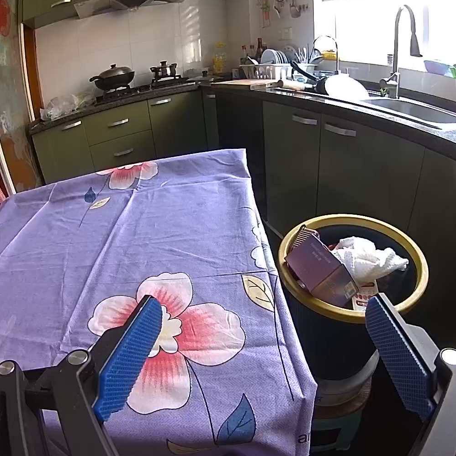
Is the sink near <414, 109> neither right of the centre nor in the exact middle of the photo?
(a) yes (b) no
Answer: b
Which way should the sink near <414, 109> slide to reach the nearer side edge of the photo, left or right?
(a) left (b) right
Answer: b
